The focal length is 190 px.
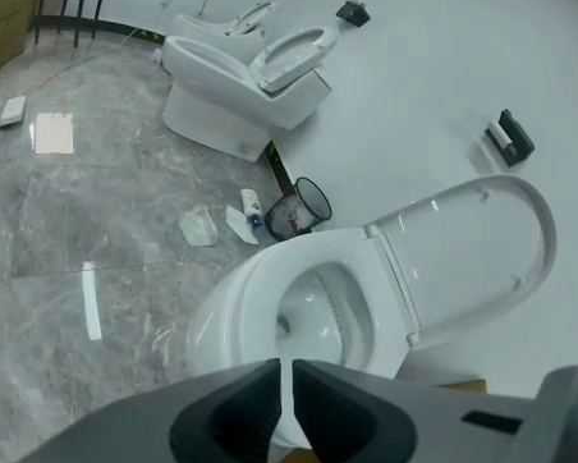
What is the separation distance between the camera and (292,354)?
1.693 ft

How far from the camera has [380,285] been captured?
0.485 m

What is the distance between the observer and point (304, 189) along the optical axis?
3.477 feet

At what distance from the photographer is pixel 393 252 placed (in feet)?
1.800

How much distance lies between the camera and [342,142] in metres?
0.992

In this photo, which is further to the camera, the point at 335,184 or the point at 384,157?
the point at 335,184

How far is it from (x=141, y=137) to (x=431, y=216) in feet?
3.820

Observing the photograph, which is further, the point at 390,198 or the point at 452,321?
the point at 390,198

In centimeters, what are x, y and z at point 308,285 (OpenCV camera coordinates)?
(5.7, 15.5, 53.6)

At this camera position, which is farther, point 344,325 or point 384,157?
point 384,157

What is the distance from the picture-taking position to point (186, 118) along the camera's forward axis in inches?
33.06

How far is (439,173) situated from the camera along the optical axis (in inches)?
26.86

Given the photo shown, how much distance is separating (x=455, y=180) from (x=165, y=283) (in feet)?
3.662

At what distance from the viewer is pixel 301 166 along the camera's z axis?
1.167 m

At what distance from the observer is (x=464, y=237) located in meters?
0.449

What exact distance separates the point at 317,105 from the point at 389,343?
1.067 meters

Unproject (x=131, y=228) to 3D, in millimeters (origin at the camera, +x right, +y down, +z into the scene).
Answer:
(-515, -28, 536)

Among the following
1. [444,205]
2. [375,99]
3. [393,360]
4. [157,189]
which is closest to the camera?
[393,360]

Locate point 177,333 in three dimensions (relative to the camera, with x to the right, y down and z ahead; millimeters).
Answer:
(-339, 295, 480)

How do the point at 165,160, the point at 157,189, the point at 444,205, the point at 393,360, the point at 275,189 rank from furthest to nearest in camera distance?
1. the point at 275,189
2. the point at 165,160
3. the point at 157,189
4. the point at 444,205
5. the point at 393,360

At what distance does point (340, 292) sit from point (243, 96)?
894 mm

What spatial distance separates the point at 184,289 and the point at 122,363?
0.953 ft

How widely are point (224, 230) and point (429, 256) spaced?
75.0 centimetres
